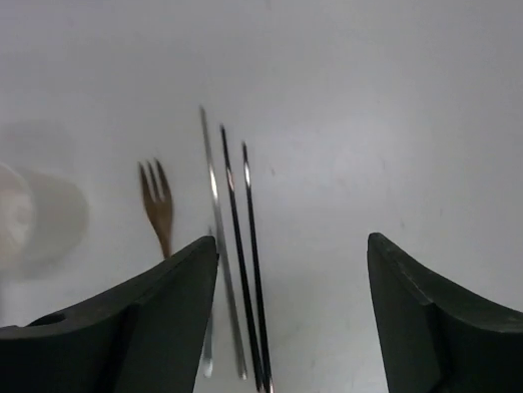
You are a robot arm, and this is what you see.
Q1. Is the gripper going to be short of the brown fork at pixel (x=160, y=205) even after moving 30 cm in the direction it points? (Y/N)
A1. N.

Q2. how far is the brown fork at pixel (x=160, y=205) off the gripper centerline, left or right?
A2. Left 12.0 cm.

